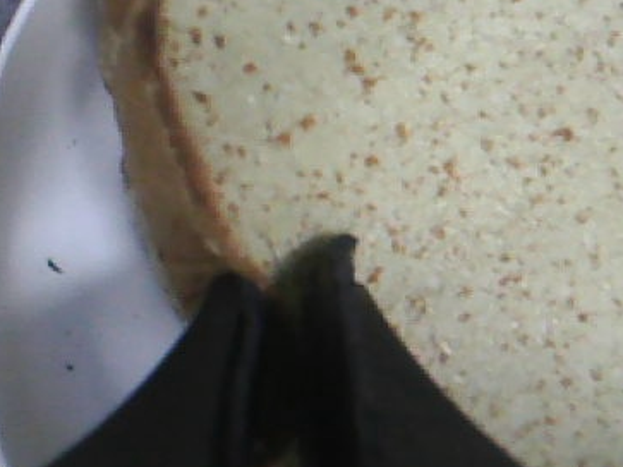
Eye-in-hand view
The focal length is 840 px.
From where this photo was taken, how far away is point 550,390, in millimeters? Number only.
136

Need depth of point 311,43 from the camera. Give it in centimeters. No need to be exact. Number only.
13

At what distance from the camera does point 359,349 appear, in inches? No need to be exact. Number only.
4

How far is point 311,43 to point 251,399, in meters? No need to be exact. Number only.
0.06

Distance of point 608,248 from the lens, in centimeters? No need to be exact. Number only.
14

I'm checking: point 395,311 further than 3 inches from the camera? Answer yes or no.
Yes

